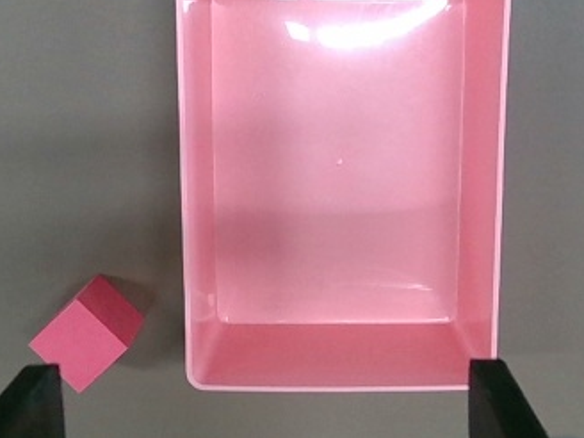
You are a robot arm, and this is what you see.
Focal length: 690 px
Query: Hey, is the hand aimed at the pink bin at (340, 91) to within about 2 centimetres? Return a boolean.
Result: false
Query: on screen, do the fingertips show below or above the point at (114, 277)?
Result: below
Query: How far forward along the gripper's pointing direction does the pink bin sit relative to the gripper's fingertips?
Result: about 43.9 centimetres
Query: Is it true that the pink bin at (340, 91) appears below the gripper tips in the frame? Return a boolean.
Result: false
